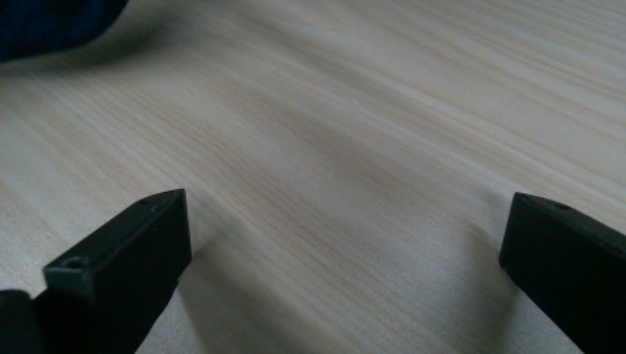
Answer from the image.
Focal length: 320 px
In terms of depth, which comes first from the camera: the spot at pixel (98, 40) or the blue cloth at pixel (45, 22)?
blue cloth at pixel (45, 22)
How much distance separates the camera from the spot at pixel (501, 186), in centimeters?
10.9
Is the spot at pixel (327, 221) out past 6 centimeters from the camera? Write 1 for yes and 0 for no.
1
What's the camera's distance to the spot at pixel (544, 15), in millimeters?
148
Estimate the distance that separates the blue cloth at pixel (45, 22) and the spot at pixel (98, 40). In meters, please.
0.022
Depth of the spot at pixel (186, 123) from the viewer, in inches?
4.8
